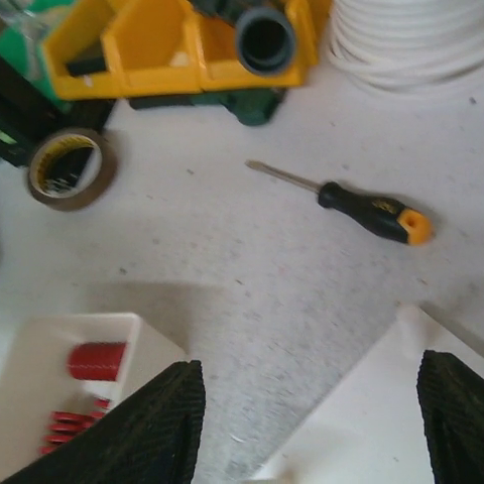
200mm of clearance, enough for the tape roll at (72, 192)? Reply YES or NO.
YES

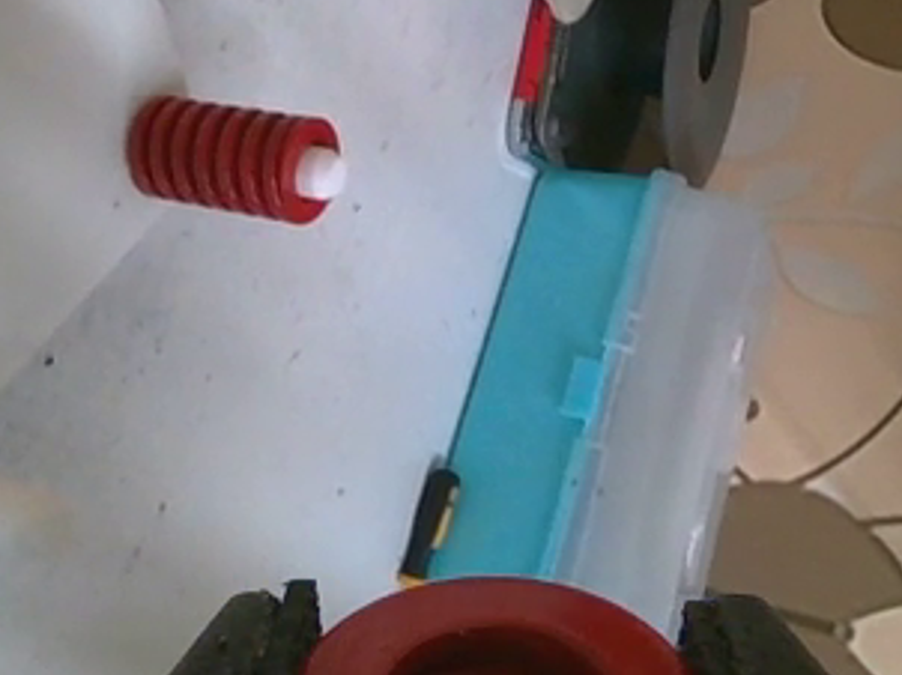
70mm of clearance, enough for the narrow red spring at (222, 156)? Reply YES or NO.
YES

